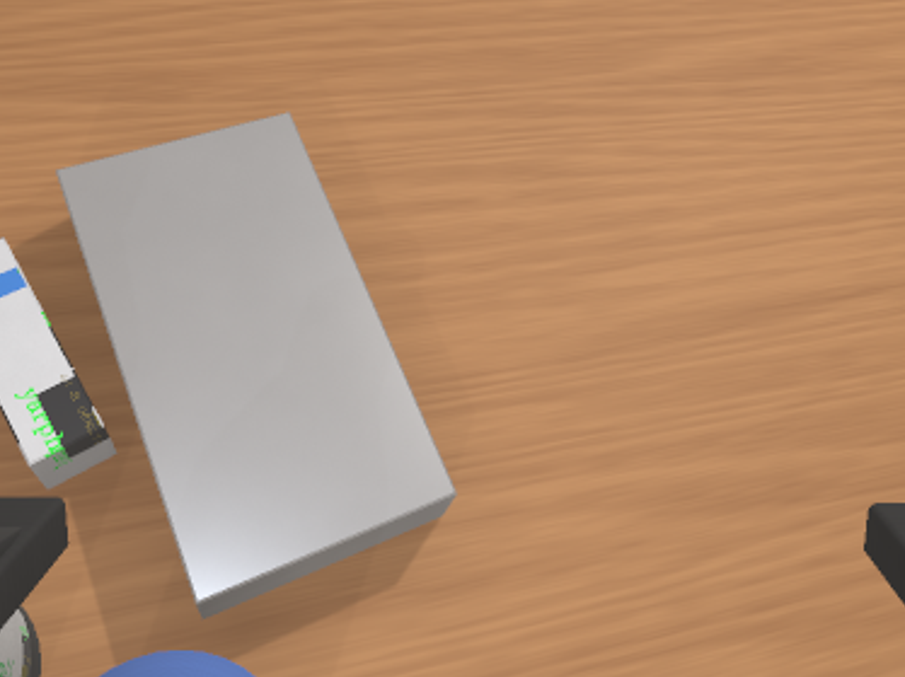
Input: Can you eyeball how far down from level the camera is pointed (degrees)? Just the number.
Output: 66
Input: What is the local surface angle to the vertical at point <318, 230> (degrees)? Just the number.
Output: 90
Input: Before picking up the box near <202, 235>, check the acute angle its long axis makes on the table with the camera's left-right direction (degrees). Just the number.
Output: 66
